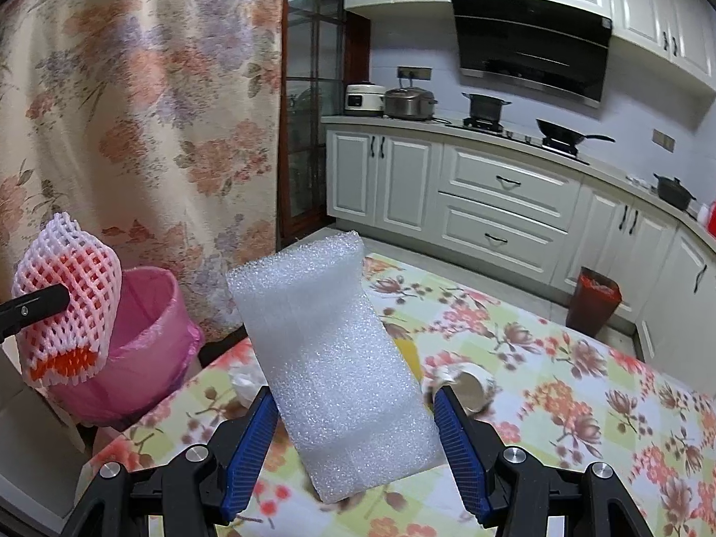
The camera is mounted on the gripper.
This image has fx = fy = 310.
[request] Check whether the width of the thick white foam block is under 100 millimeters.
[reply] yes
